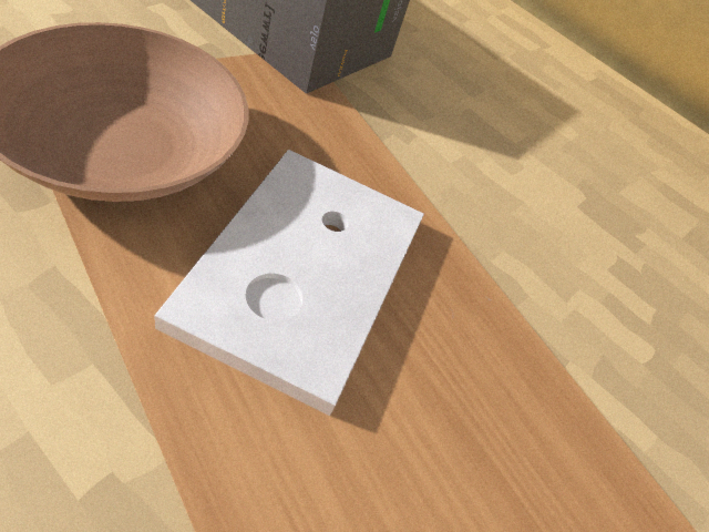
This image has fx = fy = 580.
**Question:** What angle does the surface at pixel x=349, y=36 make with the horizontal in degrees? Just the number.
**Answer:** 90

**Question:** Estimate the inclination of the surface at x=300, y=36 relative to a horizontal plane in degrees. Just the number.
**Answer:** 90

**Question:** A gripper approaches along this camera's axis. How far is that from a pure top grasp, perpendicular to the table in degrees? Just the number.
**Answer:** 40

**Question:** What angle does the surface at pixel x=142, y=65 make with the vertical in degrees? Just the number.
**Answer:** 43

